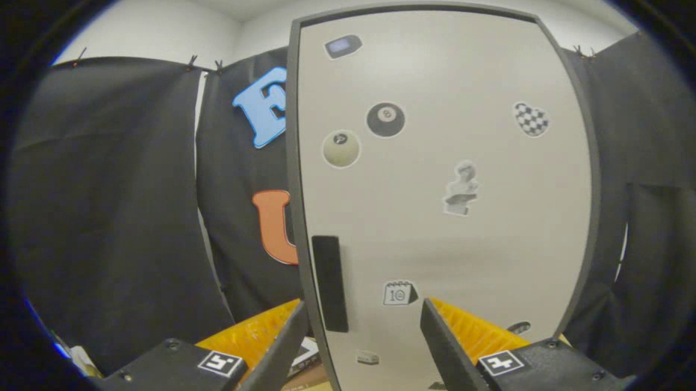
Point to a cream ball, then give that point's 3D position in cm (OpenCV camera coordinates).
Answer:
(341, 148), at (-0.8, -6.1, 27.5)

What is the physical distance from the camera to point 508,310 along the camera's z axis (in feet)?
0.736

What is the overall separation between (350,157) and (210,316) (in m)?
1.088

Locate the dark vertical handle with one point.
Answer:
(330, 283)

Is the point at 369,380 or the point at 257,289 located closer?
the point at 369,380

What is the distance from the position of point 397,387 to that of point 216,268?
0.958 meters

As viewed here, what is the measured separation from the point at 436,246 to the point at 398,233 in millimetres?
46

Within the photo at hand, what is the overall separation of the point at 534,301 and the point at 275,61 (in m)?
1.220

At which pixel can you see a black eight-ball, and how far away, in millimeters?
[386,119], 258 millimeters

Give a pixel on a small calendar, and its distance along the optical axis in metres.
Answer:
[399,293], 0.265 metres

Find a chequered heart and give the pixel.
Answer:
(532,119)

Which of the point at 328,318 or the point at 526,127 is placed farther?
the point at 328,318

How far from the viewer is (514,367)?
49mm

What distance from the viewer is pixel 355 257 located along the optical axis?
27.7 centimetres

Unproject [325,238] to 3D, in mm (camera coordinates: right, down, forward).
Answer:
(-25, 54, 268)

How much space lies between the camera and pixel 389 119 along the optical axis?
0.843 feet

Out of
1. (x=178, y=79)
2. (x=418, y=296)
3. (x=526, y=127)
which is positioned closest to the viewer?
(x=526, y=127)

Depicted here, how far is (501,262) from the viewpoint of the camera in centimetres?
22.7

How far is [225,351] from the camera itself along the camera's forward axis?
0.074 m

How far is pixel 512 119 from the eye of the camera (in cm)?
21.4

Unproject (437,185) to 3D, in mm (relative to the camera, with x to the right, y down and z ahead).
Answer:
(93, -13, 246)

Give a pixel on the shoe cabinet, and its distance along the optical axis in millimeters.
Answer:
(442,206), 245 millimeters

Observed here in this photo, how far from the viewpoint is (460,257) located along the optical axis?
0.242 m
